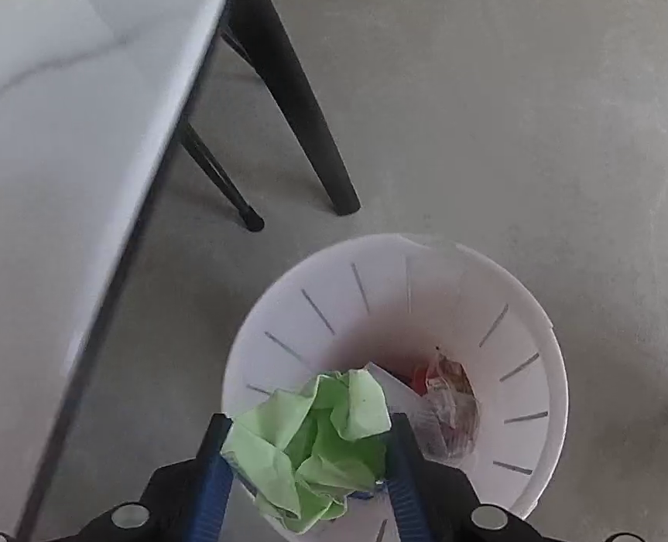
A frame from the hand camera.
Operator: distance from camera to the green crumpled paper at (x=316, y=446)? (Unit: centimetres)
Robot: 11.0
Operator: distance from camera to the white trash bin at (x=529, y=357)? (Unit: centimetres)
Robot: 35.1
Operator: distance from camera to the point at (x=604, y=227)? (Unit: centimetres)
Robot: 88.0
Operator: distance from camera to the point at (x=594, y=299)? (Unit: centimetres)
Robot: 83.1
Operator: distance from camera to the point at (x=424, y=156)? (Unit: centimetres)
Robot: 100.7
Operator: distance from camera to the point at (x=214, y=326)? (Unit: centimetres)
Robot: 93.8
